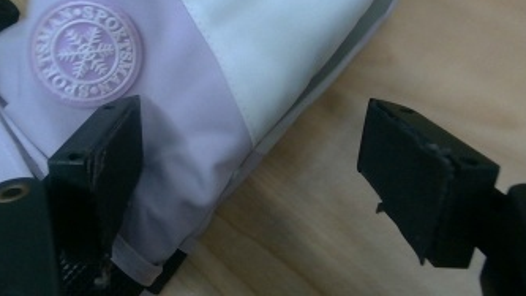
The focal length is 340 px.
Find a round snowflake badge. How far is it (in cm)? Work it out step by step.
Position in the image: (87, 54)
Opposite edges: (30, 53), (141, 53)
Apparent size = 141 - 30 = 111 px
Actual size ~ 3.2 cm
Depth = focal length * actual size / apparent size = 340 * 3.2 / 111 = 9.8 cm
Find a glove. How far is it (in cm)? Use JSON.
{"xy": [199, 11], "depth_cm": 11.2}
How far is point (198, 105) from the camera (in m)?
0.109
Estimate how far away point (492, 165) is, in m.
0.063
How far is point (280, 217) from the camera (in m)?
0.126
